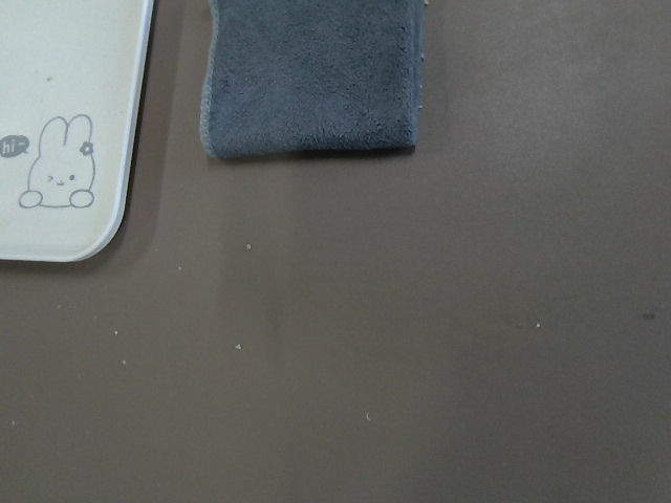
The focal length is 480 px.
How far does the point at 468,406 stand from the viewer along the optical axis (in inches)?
9.14

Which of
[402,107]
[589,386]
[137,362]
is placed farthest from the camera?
[137,362]

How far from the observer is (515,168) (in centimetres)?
24.5

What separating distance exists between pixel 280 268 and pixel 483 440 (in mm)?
134

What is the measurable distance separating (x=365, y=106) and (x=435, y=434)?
0.561 ft

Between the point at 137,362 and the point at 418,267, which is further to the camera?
the point at 137,362

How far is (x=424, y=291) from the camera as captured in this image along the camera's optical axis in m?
0.247

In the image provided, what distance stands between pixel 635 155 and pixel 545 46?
2.85 inches

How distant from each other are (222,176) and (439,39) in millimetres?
146

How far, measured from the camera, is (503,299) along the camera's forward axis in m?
0.236

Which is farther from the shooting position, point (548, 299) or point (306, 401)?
point (306, 401)

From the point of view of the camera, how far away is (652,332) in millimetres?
217

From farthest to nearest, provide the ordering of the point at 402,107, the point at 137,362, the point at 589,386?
1. the point at 137,362
2. the point at 402,107
3. the point at 589,386

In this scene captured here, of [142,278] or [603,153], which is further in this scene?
[142,278]

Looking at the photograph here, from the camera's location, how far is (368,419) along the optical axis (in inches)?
9.57

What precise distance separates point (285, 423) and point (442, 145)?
0.169 m

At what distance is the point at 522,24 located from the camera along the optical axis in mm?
256

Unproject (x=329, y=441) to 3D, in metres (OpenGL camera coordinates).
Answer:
(-0.004, -0.097, -0.246)

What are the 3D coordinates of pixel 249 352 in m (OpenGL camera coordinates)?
(-0.048, -0.056, -0.266)

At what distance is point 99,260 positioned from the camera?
302 mm

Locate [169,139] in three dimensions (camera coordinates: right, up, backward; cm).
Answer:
(-10.5, 6.9, -30.3)

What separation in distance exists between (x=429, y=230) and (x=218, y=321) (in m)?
0.127

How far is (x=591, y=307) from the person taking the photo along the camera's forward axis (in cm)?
22.5
